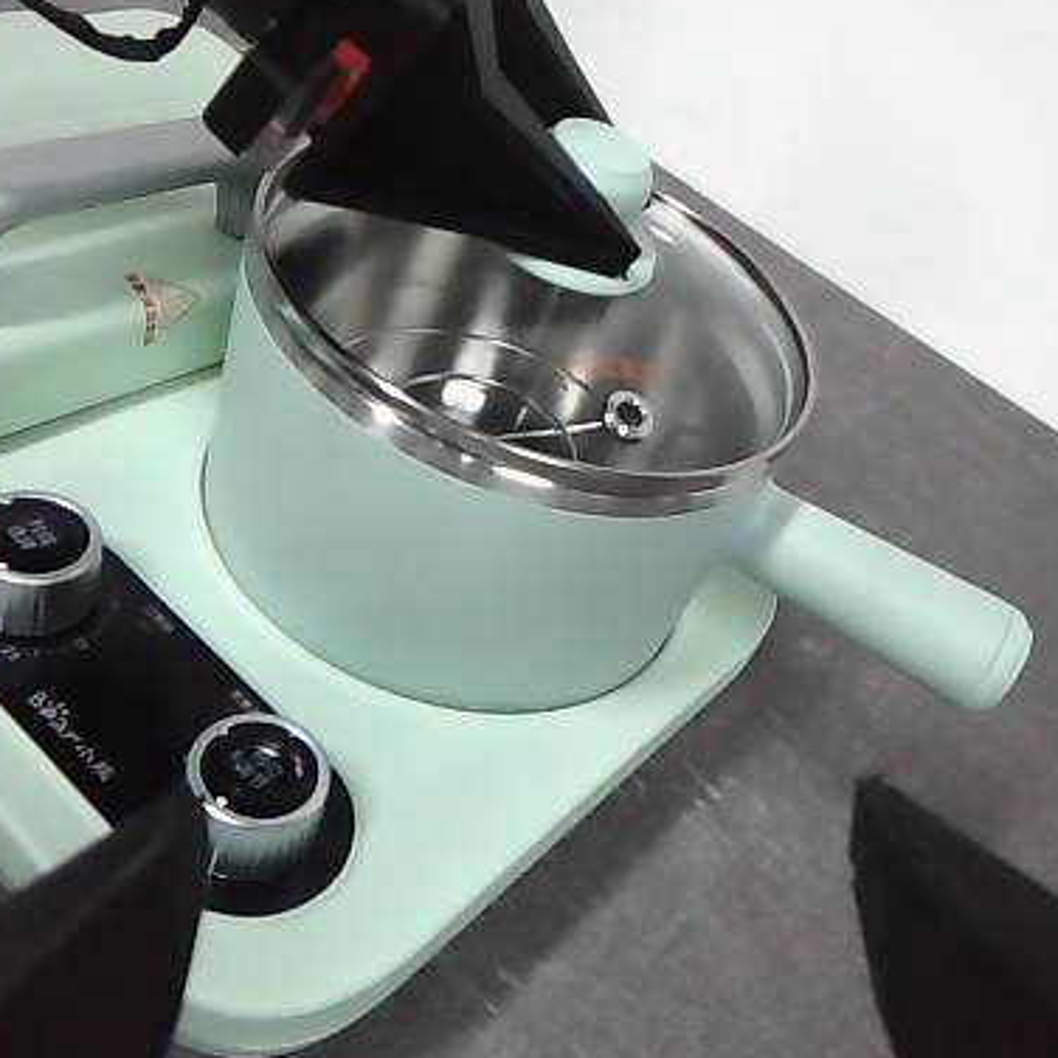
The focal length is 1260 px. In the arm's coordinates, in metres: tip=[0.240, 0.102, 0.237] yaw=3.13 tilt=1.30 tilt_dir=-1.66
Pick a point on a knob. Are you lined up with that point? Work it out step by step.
Knob: pixel (29, 547)
Where the gripper would land, going straight down: below the image
Offset right in the image ≈ -0.091 m
Offset up in the image ≈ 0.165 m
Image right, in the arm's axes = (cos(yaw), sin(yaw)) = (cos(3.13), sin(3.13)) = (-1.000, 0.012)
Image up, in the arm's axes = (-sin(yaw), cos(yaw)) = (-0.012, -1.000)
Move = offset right × image right + offset up × image up = -0.091 × (-1.000, 0.012) + 0.165 × (-0.012, -1.000) = (0.089, -0.166) m
Target = tip + move = (0.240, 0.102) + (0.089, -0.166) = (0.329, -0.064) m
Distance to move = √(0.089² + (-0.166)²) = 0.188 m
Lined up (within 0.02 m)? 0.188 ≥ 0.02, so no
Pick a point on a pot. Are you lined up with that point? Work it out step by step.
Pot: pixel (485, 462)
Where the gripper would land, going straight down: below the image
Offset right in the image ≈ 0.008 m
Offset up in the image ≈ 0.159 m
Image right, in the arm's axes = (cos(yaw), sin(yaw)) = (cos(3.13), sin(3.13)) = (-1.000, 0.012)
Image up, in the arm's axes = (-sin(yaw), cos(yaw)) = (-0.012, -1.000)
Move = offset right × image right + offset up × image up = 0.008 × (-1.000, 0.012) + 0.159 × (-0.012, -1.000) = (-0.010, -0.159) m
Target = tip + move = (0.240, 0.102) + (-0.010, -0.159) = (0.230, -0.057) m
Distance to move = √((-0.010)² + (-0.159)²) = 0.159 m
Lined up (within 0.02 m)? 0.159 ≥ 0.02, so no
